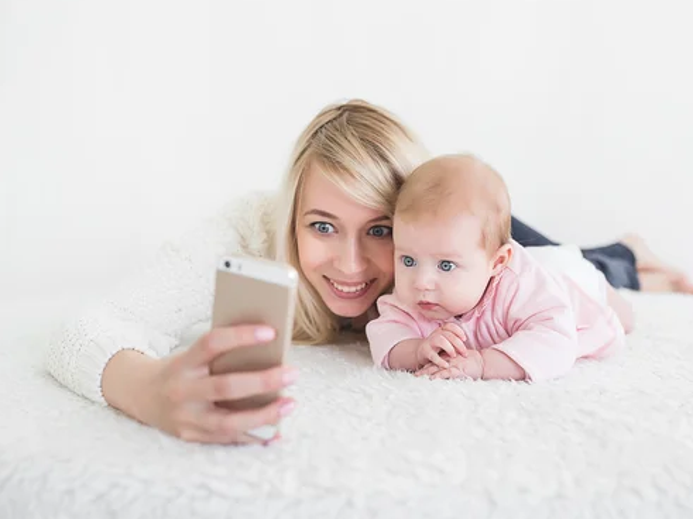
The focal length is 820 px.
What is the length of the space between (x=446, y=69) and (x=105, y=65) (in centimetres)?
108

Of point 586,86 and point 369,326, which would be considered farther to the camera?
point 586,86

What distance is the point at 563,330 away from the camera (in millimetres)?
1136

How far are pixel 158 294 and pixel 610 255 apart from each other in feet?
4.60

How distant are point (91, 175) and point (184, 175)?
25 centimetres

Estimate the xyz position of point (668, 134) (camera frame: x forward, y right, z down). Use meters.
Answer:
(2.66, 1.04, -0.40)

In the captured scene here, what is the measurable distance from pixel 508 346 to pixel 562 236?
6.03ft

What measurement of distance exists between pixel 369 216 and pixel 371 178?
0.19ft

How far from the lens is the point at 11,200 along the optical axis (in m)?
1.76

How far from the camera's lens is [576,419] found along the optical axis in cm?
91

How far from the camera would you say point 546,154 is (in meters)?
2.80

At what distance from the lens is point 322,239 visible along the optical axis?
1.32m

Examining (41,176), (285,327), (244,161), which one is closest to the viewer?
(285,327)

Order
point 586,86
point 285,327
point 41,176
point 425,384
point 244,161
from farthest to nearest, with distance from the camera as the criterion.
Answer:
point 586,86 → point 244,161 → point 41,176 → point 425,384 → point 285,327

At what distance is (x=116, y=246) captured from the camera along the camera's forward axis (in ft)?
6.54

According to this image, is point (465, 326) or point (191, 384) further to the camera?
point (465, 326)

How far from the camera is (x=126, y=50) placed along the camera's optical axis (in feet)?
6.23

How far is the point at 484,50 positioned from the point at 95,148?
1.31 metres

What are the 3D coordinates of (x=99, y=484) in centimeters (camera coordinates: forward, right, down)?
(75, -22, 20)

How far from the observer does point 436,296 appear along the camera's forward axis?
1132mm

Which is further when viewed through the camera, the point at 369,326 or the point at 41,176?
the point at 41,176

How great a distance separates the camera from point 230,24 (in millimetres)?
2082

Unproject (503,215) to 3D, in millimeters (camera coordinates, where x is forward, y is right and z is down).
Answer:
(1139, 217, -62)
